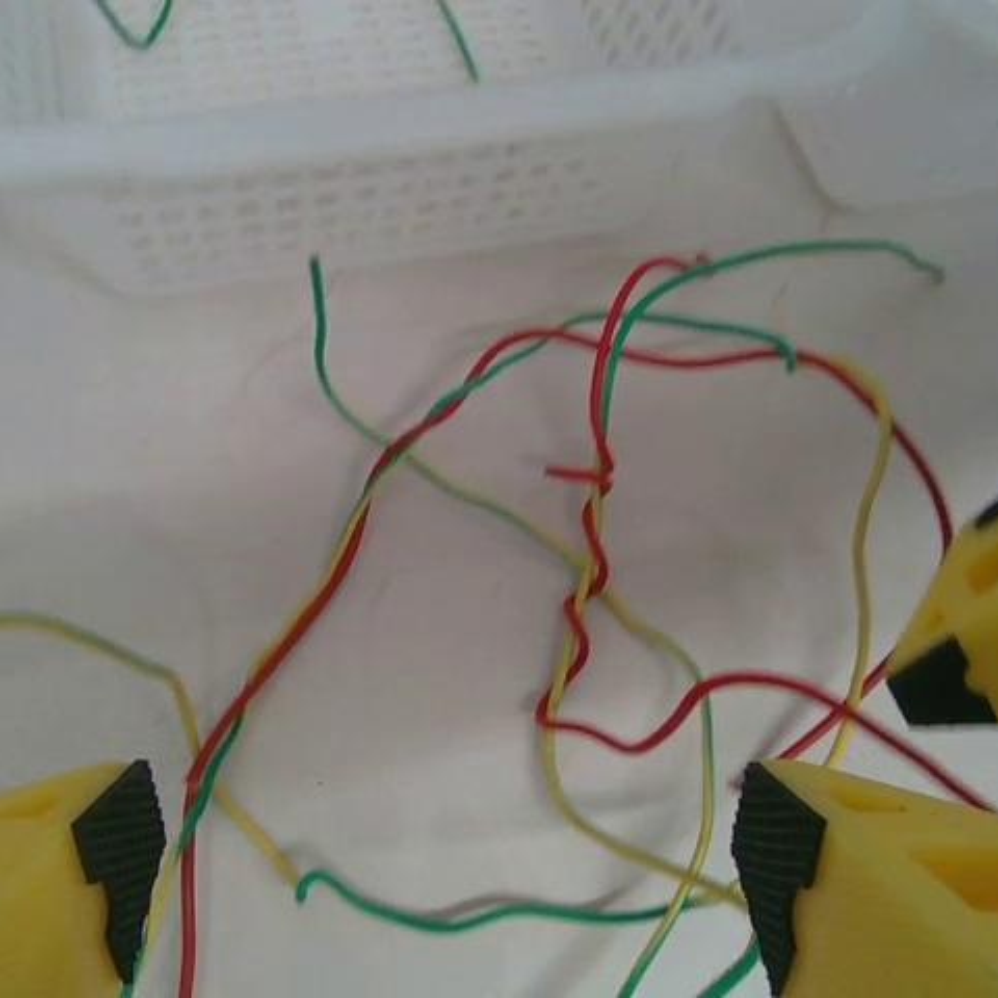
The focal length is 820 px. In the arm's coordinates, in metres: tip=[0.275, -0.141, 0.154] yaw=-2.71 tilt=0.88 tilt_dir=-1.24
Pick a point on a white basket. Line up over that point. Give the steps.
White basket: pixel (279, 134)
Where the gripper would land: (383, 838)
Error right in the image ≈ -0.031 m
Error up in the image ≈ 0.136 m
Image right, in the arm's axes = (cos(yaw), sin(yaw)) = (cos(-2.71), sin(-2.71)) = (-0.908, -0.418)
Image up, in the arm's axes = (-sin(yaw), cos(yaw)) = (0.418, -0.908)
Move = error right × image right + error up × image up = -0.031 × (-0.908, -0.418) + 0.136 × (0.418, -0.908) = (0.085, -0.111) m
Goal = tip + move = (0.275, -0.141) + (0.085, -0.111) = (0.360, -0.252) m
Distance to move = √(0.085² + (-0.111)²) = 0.140 m
Lined up before the move (within 0.02 m)? 0.140 ≥ 0.02, so no
